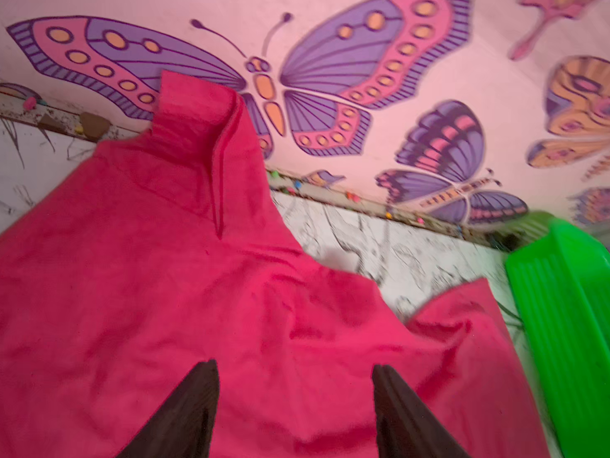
is the spot at <495, 389> behind the spot at <97, 170> depth-wise
Answer: yes
If I'm looking through this camera, how far away is the spot at <146, 408>?
Answer: 0.177 m
From where this photo was taken, how far away is the spot at <429, 157>?
Answer: 0.315 m
What's the camera depth reading for the spot at <504, 328>?
Answer: 0.436 m
camera to the spot at <308, 426> distance pls
Answer: 0.229 m
